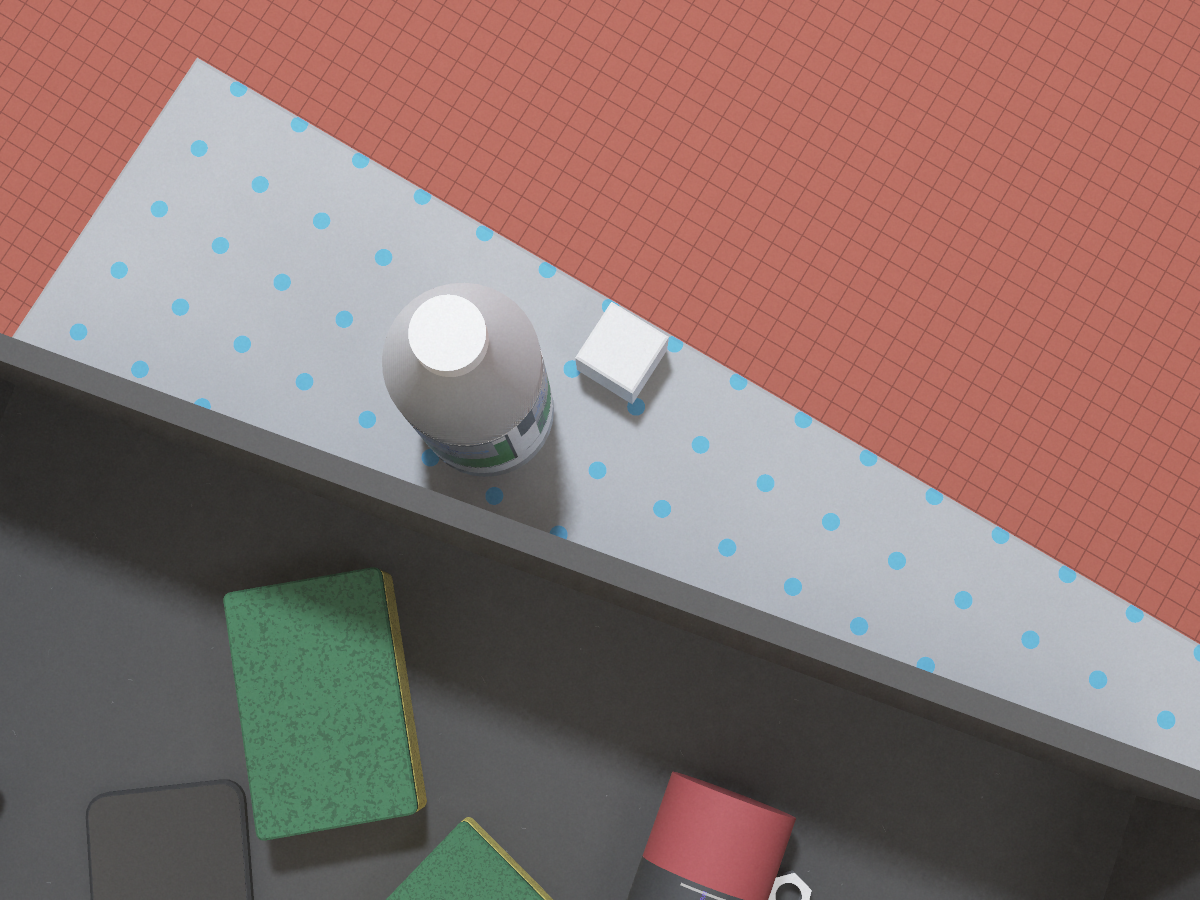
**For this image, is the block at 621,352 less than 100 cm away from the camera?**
Yes.

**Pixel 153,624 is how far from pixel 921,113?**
123.3 cm.

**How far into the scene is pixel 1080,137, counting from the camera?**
177.8 cm.

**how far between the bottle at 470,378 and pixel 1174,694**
38.2 cm.

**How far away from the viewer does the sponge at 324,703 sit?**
74.4 cm.

